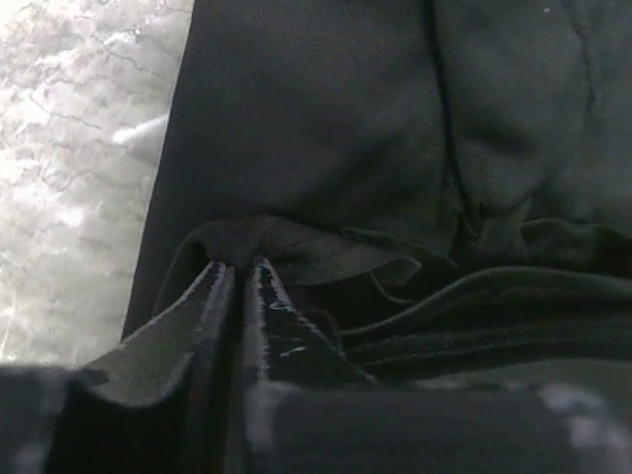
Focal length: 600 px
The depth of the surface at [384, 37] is 7.0 in.
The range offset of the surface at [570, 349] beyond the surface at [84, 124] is 1.6 in.
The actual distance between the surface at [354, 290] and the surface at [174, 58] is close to 3.4 in.
